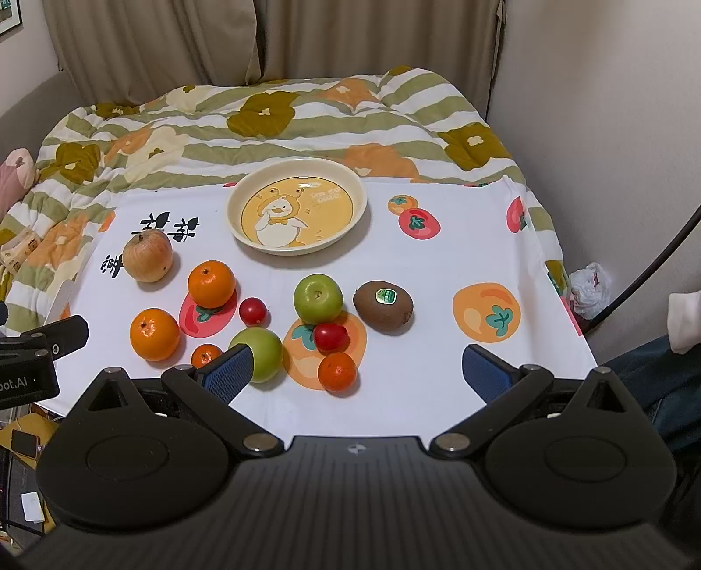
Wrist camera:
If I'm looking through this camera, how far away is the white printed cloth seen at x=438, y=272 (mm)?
approximately 403 millimetres

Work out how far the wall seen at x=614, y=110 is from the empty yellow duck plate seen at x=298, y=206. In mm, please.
approximately 838 millimetres

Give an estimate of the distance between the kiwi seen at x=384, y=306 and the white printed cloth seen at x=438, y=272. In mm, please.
approximately 110 millimetres

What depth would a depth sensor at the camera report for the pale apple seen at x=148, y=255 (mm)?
approximately 350 millimetres

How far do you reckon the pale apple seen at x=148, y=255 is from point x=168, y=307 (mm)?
approximately 71 millimetres

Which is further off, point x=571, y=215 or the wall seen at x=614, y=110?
point x=571, y=215

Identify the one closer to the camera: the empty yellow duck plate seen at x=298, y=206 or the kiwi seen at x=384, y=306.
the kiwi

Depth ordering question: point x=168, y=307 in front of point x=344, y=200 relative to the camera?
yep

